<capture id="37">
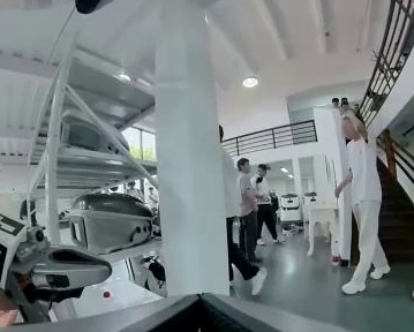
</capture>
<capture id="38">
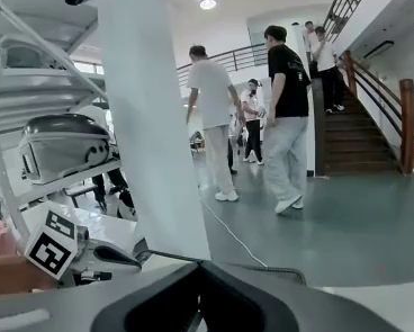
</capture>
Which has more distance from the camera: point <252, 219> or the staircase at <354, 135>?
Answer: the staircase at <354, 135>
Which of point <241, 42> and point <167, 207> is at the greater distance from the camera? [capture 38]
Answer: point <241, 42>
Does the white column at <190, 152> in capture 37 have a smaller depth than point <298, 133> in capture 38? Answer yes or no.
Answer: yes
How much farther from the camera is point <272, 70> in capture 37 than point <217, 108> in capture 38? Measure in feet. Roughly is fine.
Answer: 13 feet
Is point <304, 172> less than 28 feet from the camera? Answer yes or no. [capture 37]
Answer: yes
